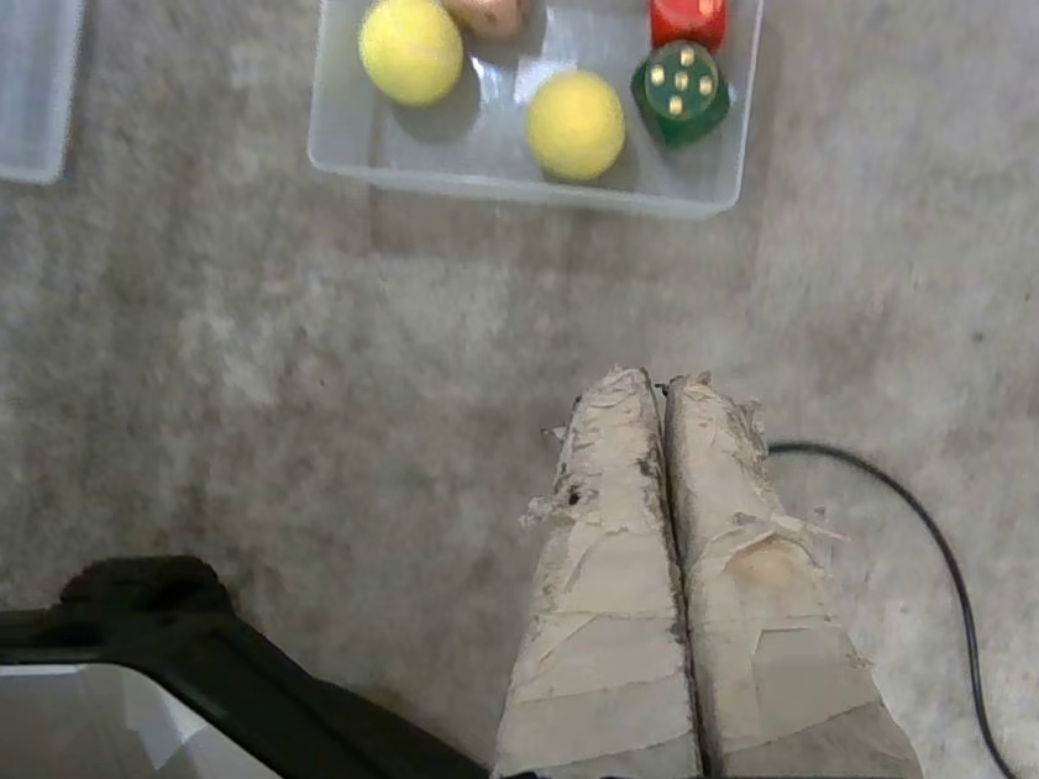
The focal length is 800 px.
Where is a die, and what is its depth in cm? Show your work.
Pixel: (677, 82)
Endpoints: (656, 48), (703, 136)
Span in the image = √((703 − 656)² + (136 − 48)²) = 100 px
Actual span ≈ 6.0 cm
Distance = focal length × actual span / span in the image = 800 × 6.0 / 100 = 48.0 cm
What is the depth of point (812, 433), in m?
0.552
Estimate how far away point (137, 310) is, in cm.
57.7
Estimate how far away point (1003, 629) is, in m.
0.556
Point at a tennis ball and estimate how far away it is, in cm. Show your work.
Pixel: (408, 41)
Endpoints: (360, 53), (462, 53)
Span in the image = 462 − 360 = 102 px
Actual span ≈ 6.5 cm
Distance = focal length × actual span / span in the image = 800 × 6.5 / 102 = 51.0 cm
